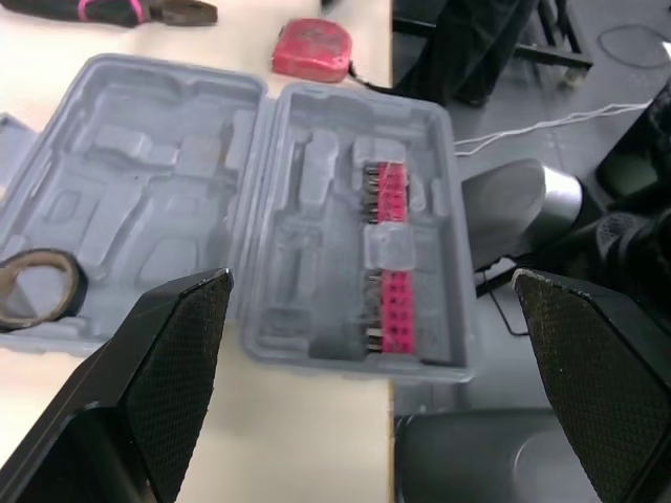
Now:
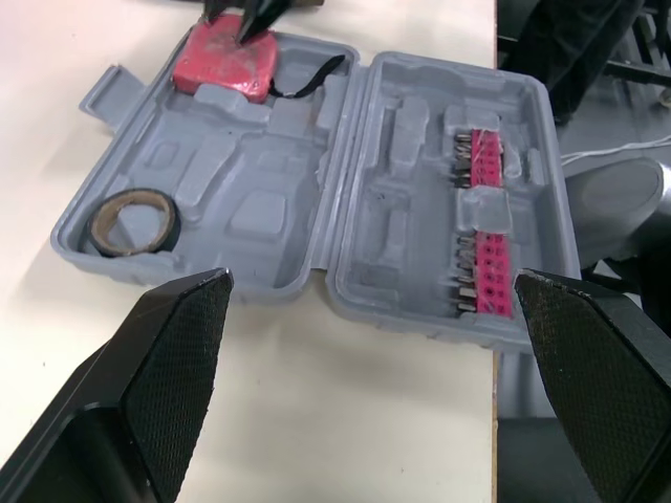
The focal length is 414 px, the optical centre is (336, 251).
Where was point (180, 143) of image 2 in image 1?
[82, 191]
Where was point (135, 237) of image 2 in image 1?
[37, 304]
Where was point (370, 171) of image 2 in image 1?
[280, 212]
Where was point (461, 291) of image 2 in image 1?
[368, 331]
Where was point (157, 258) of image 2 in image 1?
[60, 327]
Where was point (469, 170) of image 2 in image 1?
[376, 204]
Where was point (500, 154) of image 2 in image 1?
[406, 187]
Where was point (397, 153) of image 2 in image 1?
[307, 192]
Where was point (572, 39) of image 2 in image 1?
[486, 27]
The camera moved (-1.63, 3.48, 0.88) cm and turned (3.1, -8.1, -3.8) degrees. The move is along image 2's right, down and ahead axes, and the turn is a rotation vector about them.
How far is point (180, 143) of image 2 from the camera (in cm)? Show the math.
In image 1: (82, 191)
Lens distortion: small
Without the rotation = (82, 191) rotated by (-3.1, 8.1, 3.8) degrees = (161, 204)
Disparity in y = 204 − 143 = 61 px
Pixels from centre = 204 − 251 = -47 px
Depth = (focal length × move down − pixels from centre × move ahead) ÷ disparity = (414 × 3.48 − (-47) × 0.88) ÷ 61 = (1440.72 − (-41.36)) ÷ 61 = 1482.08 ÷ 61 = 24.3 cm
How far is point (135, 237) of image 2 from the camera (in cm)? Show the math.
In image 1: (37, 304)
Lens distortion: small
Without the rotation = (37, 304) rotated by (-3.1, 8.1, 3.8) degrees = (113, 305)
Disparity in y = 305 − 237 = 68 px
Pixels from centre = 305 − 251 = 54 px
Depth = (focal length × move down − pixels from centre × move ahead) ÷ disparity = (414 × 3.48 − 54 × 0.88) ÷ 68 = (1440.72 − 47.52) ÷ 68 = 1393.2 ÷ 68 = 20.5 cm
